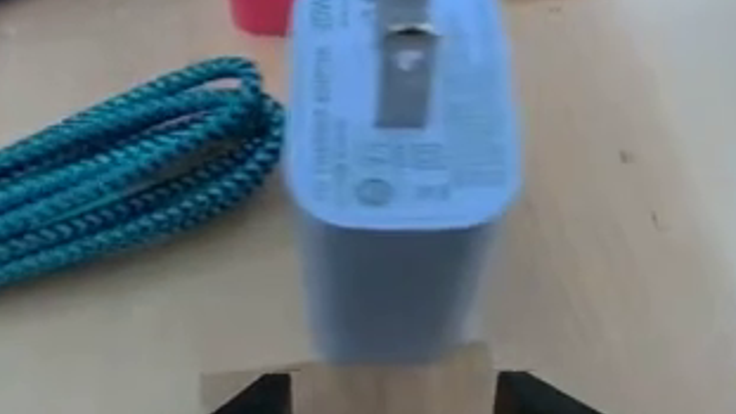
Question: What distance is the spot at 730,162 from the camera at? Reply in plain English.
Answer: The range from the camera to the spot at 730,162 is 14.8cm.

Question: From where this photo was taken, how far away is the spot at 147,185? Reply in plain English.
Answer: The depth of the spot at 147,185 is 12.9cm.

Question: how far away is the spot at 384,214 from the camera in this shot
Reply in plain English.
Answer: The z-distance from the camera to the spot at 384,214 is 8.8cm.

Question: which of the spot at 370,102 and the spot at 609,91 does the camera see from farther away
Reply in plain English.
Answer: Of the spot at 370,102 and the spot at 609,91, the camera is farther from the spot at 609,91.

Question: In this picture, how far from the camera is the spot at 685,74? Reply in plain English.
Answer: The spot at 685,74 appears at a camera distance of 16.0cm.

Question: what depth is the spot at 72,277 at
Reply in plain English.
Answer: The camera sees the spot at 72,277 at a depth of 13.1cm.

Question: How far would I have to move to get from the spot at 609,91 to the spot at 730,162 in a straight line? Reply in plain English.
Answer: The estimated distance from the spot at 730,162 to the spot at 609,91 is 2.6cm.

